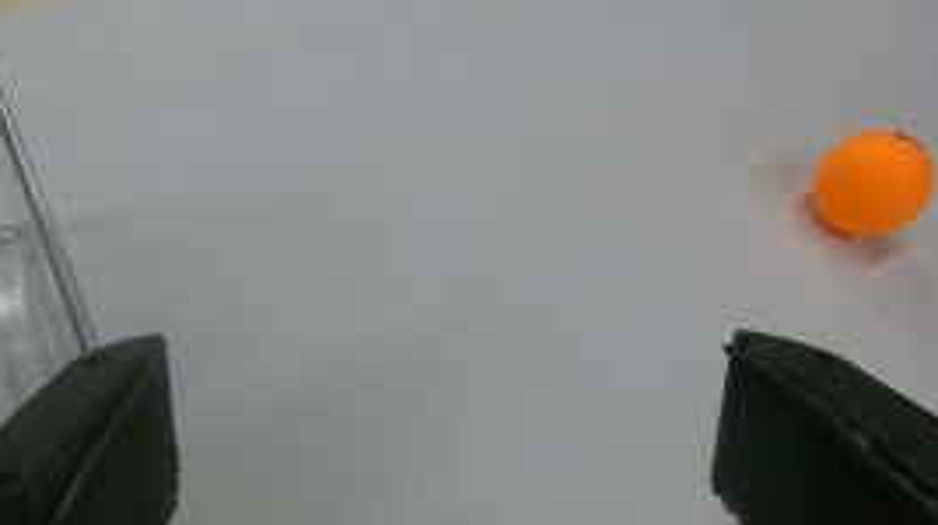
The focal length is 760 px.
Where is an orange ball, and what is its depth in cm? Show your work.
Position in the image: (873, 176)
Edges: (873, 131), (873, 232)
Size in pixels = 232 − 131 = 101 px
True size ≈ 3.8 cm
Depth = focal length × true size ÷ size in pixels = 760 × 3.8 ÷ 101 = 28.6 cm
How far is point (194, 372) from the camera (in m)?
0.23
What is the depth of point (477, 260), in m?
0.27
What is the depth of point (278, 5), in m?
0.33
